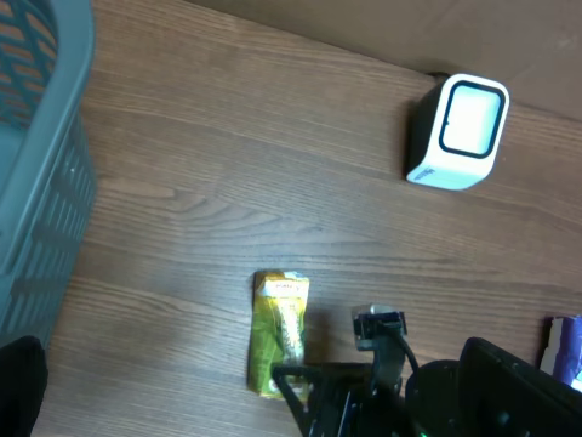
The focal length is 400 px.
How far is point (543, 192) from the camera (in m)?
0.555
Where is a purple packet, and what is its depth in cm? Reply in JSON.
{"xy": [578, 335], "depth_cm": 46.8}
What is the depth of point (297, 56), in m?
0.528
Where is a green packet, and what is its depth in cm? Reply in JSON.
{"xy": [277, 346], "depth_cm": 42.3}
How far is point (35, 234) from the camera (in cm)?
25.2
